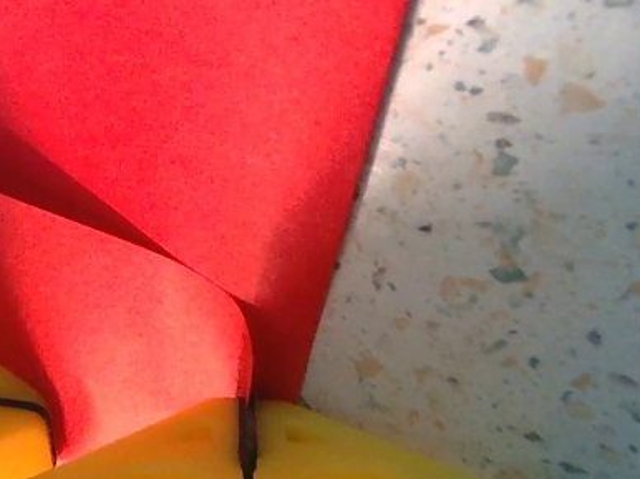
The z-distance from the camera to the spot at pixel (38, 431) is 10.2 cm.
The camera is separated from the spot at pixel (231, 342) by 8.9 cm.
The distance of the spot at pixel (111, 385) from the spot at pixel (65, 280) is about 1.9 cm.
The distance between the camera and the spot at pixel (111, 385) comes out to 10.4 cm.
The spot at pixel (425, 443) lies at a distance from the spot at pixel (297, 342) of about 2.0 cm.
